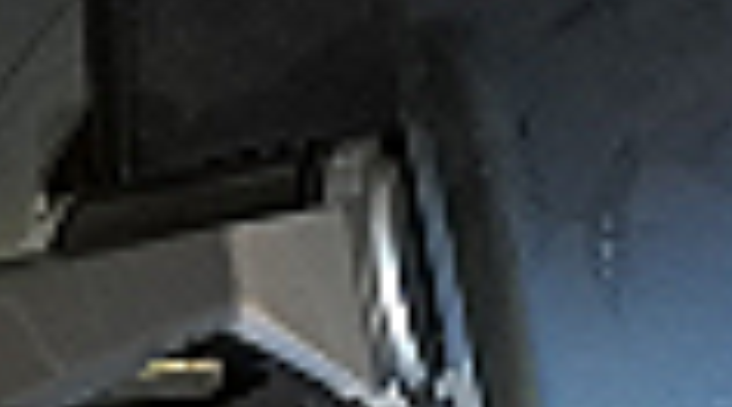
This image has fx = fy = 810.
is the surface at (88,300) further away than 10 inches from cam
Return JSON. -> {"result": false}
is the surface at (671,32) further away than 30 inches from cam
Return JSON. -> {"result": false}
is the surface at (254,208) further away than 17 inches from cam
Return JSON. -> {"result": false}
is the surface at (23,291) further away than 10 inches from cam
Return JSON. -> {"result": false}
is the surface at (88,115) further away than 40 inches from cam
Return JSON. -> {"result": false}
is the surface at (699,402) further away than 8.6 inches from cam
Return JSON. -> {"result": true}
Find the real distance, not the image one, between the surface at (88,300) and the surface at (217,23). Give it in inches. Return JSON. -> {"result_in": 12.9}
